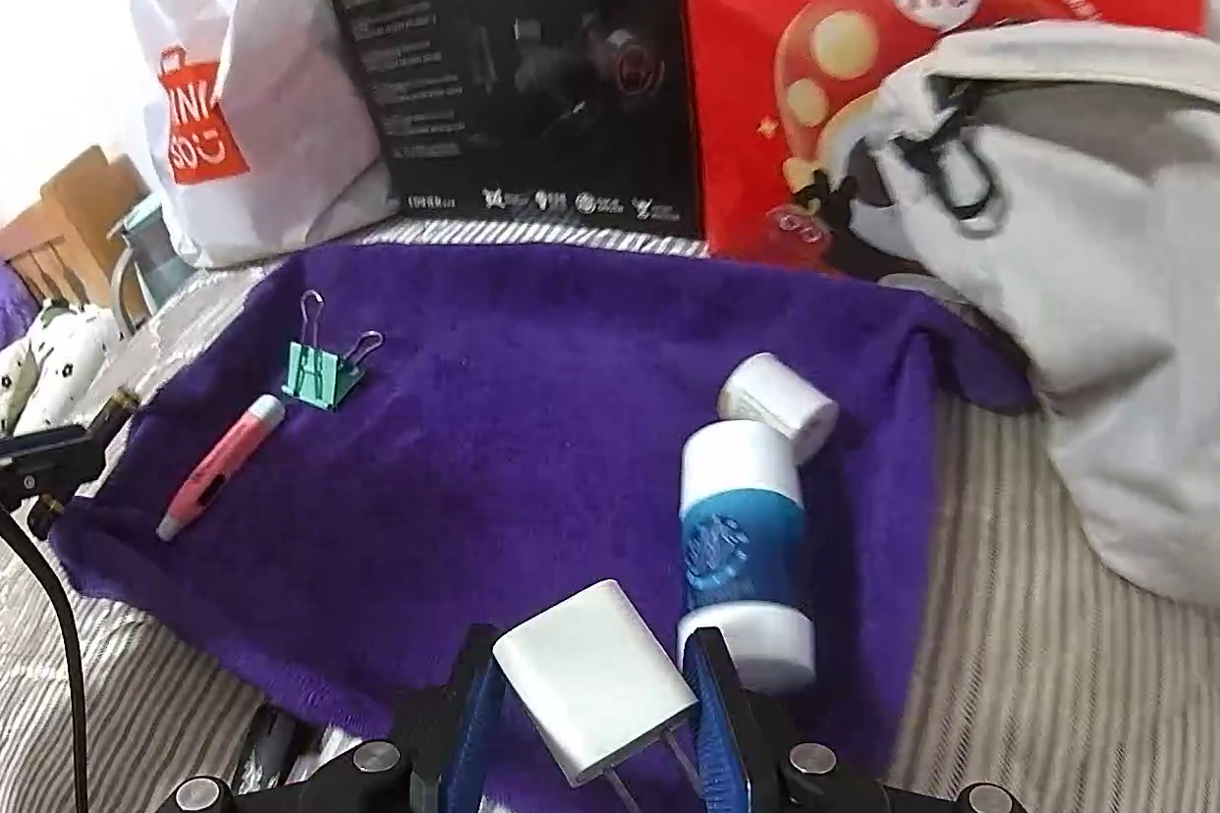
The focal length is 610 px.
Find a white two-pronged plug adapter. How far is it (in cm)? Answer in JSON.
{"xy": [595, 680], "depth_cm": 10.0}
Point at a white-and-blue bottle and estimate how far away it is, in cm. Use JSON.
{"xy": [742, 553], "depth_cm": 15.2}
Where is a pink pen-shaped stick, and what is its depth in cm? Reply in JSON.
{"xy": [220, 478], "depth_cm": 24.6}
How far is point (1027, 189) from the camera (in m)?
0.125
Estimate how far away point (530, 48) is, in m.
0.245
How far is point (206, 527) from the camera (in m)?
0.236
